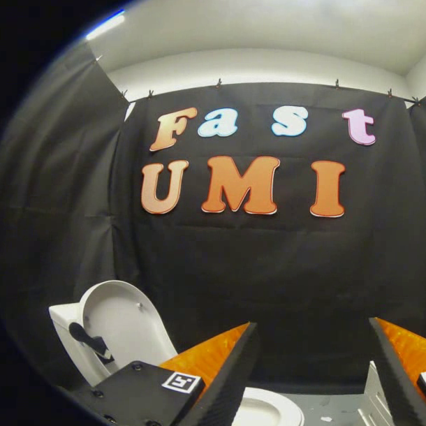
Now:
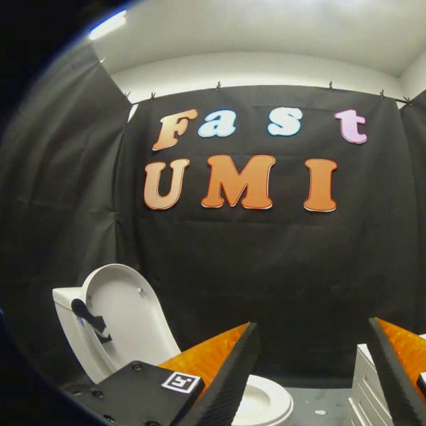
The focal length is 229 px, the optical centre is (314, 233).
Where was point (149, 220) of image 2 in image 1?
[147, 225]
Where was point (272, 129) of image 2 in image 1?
[276, 129]
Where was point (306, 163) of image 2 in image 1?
[313, 165]
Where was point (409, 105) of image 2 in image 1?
[418, 106]
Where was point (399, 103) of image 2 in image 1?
[407, 102]
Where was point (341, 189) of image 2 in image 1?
[348, 193]
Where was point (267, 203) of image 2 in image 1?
[272, 208]
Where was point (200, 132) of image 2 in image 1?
[200, 131]
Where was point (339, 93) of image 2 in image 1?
[346, 92]
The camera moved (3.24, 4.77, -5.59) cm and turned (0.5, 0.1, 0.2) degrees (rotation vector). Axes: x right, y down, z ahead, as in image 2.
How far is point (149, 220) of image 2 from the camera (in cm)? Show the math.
Same point in image 1: (147, 225)
Lens distortion: too large to triangulate
Estimated depth: about 108.8 cm
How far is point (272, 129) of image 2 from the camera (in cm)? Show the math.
Same point in image 1: (276, 129)
Lens distortion: too large to triangulate
Estimated depth: about 122.0 cm
